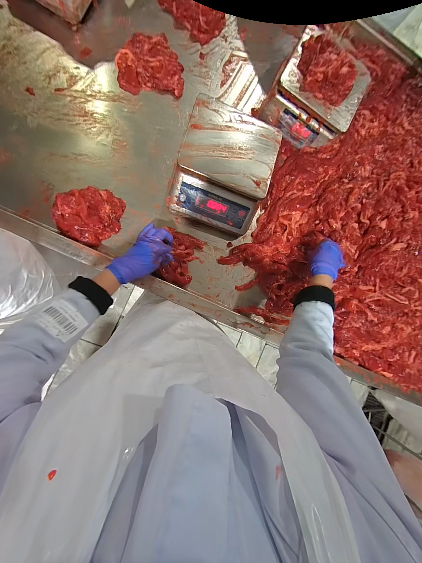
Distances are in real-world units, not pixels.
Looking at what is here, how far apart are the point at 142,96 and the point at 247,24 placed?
38.5cm

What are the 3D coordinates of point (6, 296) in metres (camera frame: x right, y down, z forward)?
(-0.418, 0.031, 0.411)

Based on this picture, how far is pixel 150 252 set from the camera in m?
0.433

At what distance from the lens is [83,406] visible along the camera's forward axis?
0.159 m

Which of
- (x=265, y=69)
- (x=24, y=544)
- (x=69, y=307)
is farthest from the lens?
(x=265, y=69)

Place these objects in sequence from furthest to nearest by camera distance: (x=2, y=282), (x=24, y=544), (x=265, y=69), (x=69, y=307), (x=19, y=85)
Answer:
(x=265, y=69) > (x=19, y=85) > (x=2, y=282) > (x=69, y=307) > (x=24, y=544)

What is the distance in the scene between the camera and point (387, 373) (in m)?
0.621

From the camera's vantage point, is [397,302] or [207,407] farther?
[397,302]

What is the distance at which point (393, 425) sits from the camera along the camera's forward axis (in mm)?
1555

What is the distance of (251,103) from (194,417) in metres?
0.797

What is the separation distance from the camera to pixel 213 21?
0.560 m

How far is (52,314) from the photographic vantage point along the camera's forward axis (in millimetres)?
325

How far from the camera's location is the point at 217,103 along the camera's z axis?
47.2cm

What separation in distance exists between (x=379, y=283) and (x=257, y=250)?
1.195 feet

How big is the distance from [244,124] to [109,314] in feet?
3.815

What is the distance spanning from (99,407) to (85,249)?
0.421 metres

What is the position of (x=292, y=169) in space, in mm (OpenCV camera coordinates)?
(243, -336, 599)

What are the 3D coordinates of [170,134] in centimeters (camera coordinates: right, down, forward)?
(-11.2, -40.9, 56.0)

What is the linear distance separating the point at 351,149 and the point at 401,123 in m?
0.251

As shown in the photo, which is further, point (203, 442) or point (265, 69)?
point (265, 69)

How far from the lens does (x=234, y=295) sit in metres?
0.577

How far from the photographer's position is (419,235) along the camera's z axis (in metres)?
0.506

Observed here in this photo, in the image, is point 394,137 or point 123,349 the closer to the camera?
point 123,349
